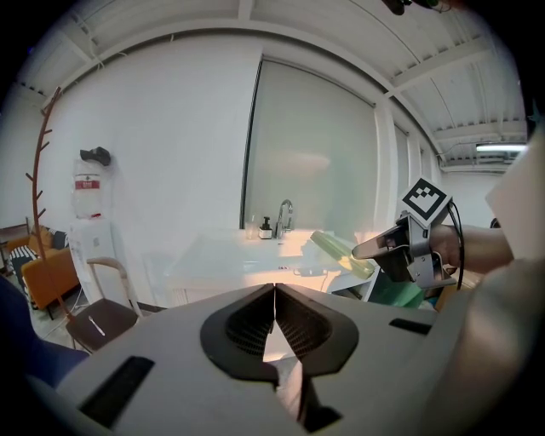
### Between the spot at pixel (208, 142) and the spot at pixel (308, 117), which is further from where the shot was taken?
the spot at pixel (308, 117)

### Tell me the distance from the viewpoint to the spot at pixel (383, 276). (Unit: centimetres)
75.2 cm

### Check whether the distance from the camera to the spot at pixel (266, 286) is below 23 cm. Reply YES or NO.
YES

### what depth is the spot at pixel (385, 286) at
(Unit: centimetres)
73.9 cm

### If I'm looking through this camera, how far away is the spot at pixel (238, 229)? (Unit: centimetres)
82.8 cm

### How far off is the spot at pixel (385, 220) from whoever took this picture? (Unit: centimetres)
124.3 cm

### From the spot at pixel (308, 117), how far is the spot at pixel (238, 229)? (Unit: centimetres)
117.7 cm

